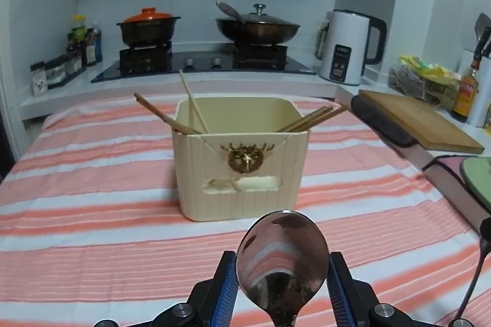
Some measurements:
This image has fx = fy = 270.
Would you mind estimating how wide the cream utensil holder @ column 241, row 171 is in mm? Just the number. 151
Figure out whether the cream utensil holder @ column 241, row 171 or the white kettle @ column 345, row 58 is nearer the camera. cream utensil holder
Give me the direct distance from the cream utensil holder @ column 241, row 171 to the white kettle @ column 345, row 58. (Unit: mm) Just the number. 632
